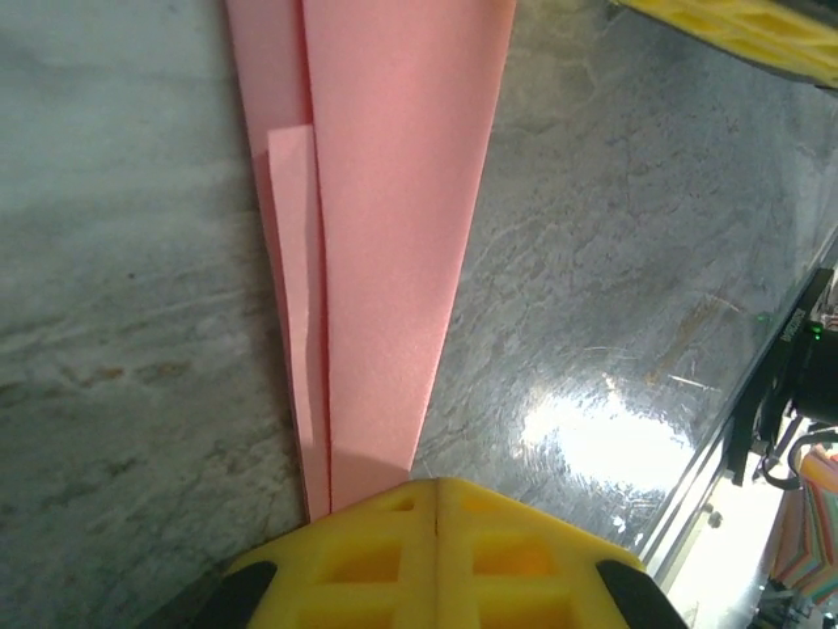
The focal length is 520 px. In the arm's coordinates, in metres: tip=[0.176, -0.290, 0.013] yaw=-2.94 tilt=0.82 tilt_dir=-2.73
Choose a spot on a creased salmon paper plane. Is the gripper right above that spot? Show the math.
Creased salmon paper plane: pixel (371, 95)
Where the gripper would land: (421, 501)
Offset right in the image ≈ -0.013 m
Offset up in the image ≈ 0.068 m
Image right, in the arm's axes = (cos(yaw), sin(yaw)) = (cos(-2.94), sin(-2.94)) = (-0.980, -0.200)
Image up, in the arm's axes = (-sin(yaw), cos(yaw)) = (0.200, -0.980)
Move = offset right × image right + offset up × image up = -0.013 × (-0.980, -0.200) + 0.068 × (0.200, -0.980) = (0.026, -0.064) m
New position = tip + move = (0.176, -0.290) + (0.026, -0.064) = (0.202, -0.354) m
Length of the move = √(0.026² + (-0.064)²) = 0.069 m
Lined up (within 0.02 m)? 0.069 ≥ 0.02, so no
